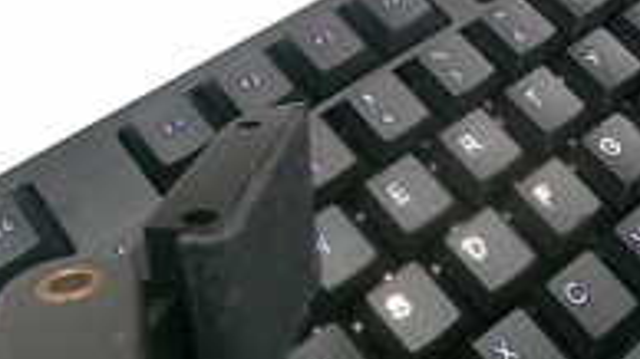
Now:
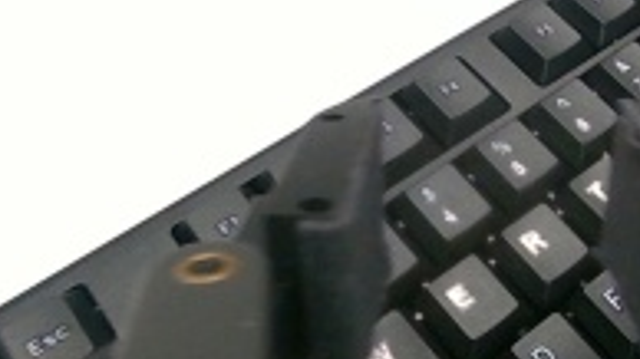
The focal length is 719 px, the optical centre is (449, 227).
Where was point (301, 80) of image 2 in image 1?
[251, 2]
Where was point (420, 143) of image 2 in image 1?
[361, 51]
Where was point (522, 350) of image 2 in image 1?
[455, 242]
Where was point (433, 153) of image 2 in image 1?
[373, 63]
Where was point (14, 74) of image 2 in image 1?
out of view
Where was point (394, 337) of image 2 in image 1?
[332, 230]
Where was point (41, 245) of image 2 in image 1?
out of view
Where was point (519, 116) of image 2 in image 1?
[460, 30]
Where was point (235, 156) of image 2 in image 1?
[185, 73]
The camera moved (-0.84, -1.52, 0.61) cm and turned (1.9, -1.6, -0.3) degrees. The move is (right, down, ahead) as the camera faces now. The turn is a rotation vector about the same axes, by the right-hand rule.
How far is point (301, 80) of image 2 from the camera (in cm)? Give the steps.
Same point in image 1: (251, 2)
Lens distortion: small
Without the rotation = (251, 2) rotated by (-1.9, 1.6, 0.3) degrees = (275, 28)
Parallax in y = 28 - 80 = -52 px
Pixels from centre = 28 - 227 = -199 px
Depth = (focal length * move down - pixels from centre * move ahead) / parallax = (719 * (-1.52) - (-199) * 0.61) / (-52) = (-1092.88 - (-121.39)) / (-52) = -971.49 / (-52) = 18.7 cm
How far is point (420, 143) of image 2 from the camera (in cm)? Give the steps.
Same point in image 1: (361, 51)
Lens distortion: small
Without the rotation = (361, 51) rotated by (-1.9, 1.6, 0.3) degrees = (383, 76)
Parallax in y = 76 - 143 = -67 px
Pixels from centre = 76 - 227 = -151 px
Depth = (focal length * move down - pixels from centre * move ahead) / parallax = (719 * (-1.52) - (-151) * 0.61) / (-67) = (-1092.88 - (-92.11)) / (-67) = -1000.77 / (-67) = 14.9 cm
